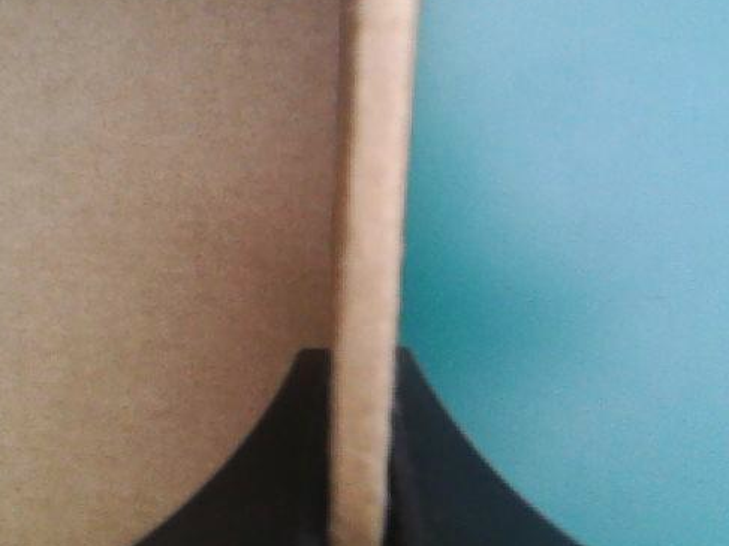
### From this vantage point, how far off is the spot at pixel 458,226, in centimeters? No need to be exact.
Around 17 cm.

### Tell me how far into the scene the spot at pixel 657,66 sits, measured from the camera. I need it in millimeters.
Estimated at 163 mm.

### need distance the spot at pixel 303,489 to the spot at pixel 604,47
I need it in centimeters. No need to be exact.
About 13 cm apart.

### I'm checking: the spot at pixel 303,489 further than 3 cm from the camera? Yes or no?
Yes

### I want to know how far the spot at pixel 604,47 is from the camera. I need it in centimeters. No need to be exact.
Close to 16 cm.

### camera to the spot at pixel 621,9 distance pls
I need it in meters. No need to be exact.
The camera is 0.16 m from the spot at pixel 621,9.

